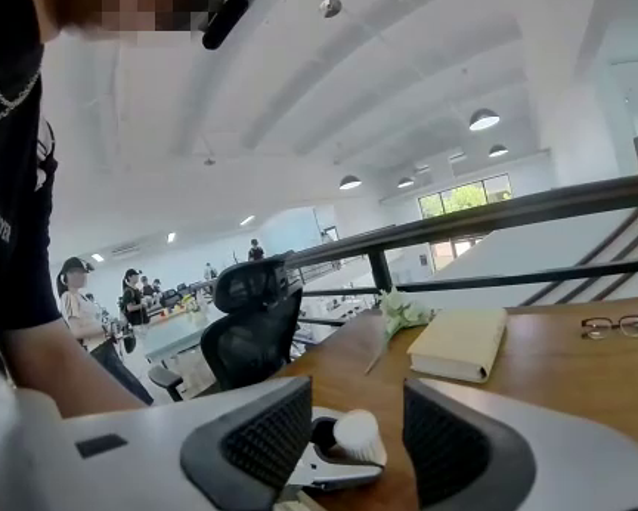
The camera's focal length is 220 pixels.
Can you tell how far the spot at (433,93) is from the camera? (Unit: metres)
Roughly 3.599 m.
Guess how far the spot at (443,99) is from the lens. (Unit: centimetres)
Roughly 378.0 cm.
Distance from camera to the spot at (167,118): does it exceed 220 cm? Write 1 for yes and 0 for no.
1
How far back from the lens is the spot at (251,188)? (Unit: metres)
Roughly 5.052 m.
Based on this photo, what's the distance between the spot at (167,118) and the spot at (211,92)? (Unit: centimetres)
Roughly 88.3 cm.
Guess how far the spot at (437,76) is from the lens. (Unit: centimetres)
Roughly 305.5 cm.
